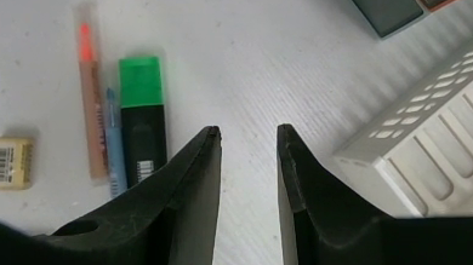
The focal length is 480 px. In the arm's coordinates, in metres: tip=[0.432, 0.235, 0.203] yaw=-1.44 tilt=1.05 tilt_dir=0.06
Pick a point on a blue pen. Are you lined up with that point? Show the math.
Blue pen: pixel (115, 138)
Going straight down, the gripper lands at: (229, 149)
Gap right in the image ≈ -0.073 m
Gap up in the image ≈ 0.007 m
Image right, in the arm's axes = (cos(yaw), sin(yaw)) = (cos(-1.44), sin(-1.44)) = (0.130, -0.991)
Image up, in the arm's axes = (-sin(yaw), cos(yaw)) = (0.991, 0.130)
Move = gap right · image right + gap up · image up = -0.073 · (0.130, -0.991) + 0.007 · (0.991, 0.130) = (-0.003, 0.073) m
Goal = tip + move = (0.432, 0.235) + (-0.003, 0.073) = (0.429, 0.308) m
Distance to move = √((-0.003)² + 0.073²) = 0.073 m
Lined up (within 0.02 m)? 0.073 ≥ 0.02, so no
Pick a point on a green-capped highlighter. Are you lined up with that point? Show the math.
Green-capped highlighter: pixel (143, 119)
Going straight down, the gripper lands at: (229, 149)
Gap right in the image ≈ -0.055 m
Gap up in the image ≈ 0.018 m
Image right, in the arm's axes = (cos(yaw), sin(yaw)) = (cos(-1.44), sin(-1.44)) = (0.130, -0.991)
Image up, in the arm's axes = (-sin(yaw), cos(yaw)) = (0.991, 0.130)
Move = gap right · image right + gap up · image up = -0.055 · (0.130, -0.991) + 0.018 · (0.991, 0.130) = (0.011, 0.057) m
Goal = tip + move = (0.432, 0.235) + (0.011, 0.057) = (0.443, 0.292) m
Distance to move = √(0.011² + 0.057²) = 0.058 m
Lined up (within 0.02 m)? 0.058 ≥ 0.02, so no
